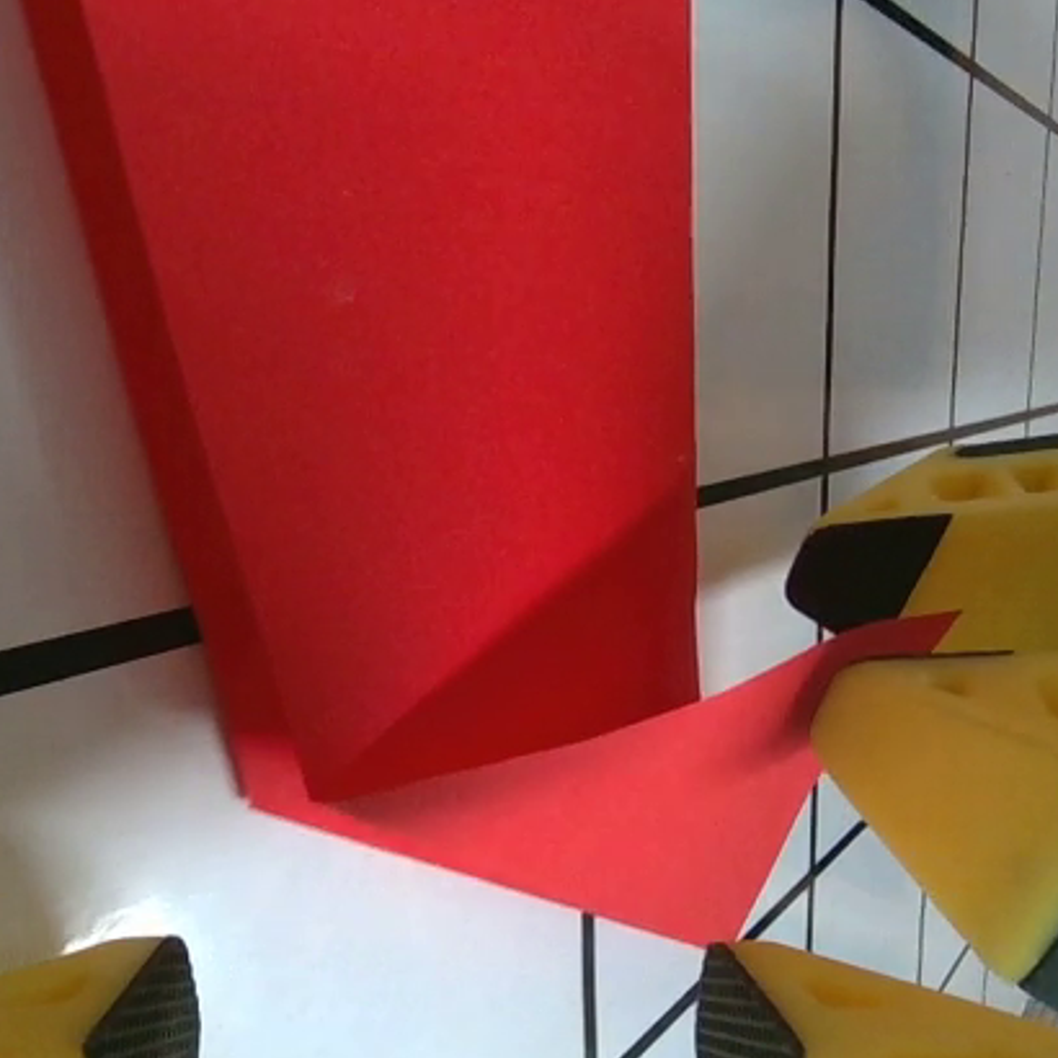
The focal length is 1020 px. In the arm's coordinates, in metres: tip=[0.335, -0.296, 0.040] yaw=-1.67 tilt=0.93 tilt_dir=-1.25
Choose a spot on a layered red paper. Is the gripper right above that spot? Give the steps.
Layered red paper: pixel (388, 215)
Going straight down, the gripper lands at: (237, 902)
Offset right in the image ≈ 0.020 m
Offset up in the image ≈ 0.075 m
Image right, in the arm's axes = (cos(yaw), sin(yaw)) = (cos(-1.67), sin(-1.67)) = (-0.099, -0.995)
Image up, in the arm's axes = (-sin(yaw), cos(yaw)) = (0.995, -0.099)
Move = offset right · image right + offset up · image up = 0.020 · (-0.099, -0.995) + 0.075 · (0.995, -0.099) = (0.073, -0.027) m
New position = tip + move = (0.335, -0.296) + (0.073, -0.027) = (0.408, -0.323) m
Length of the move = √(0.073² + (-0.027)²) = 0.078 m
Lined up (within 0.02 m)? 0.078 ≥ 0.02, so no
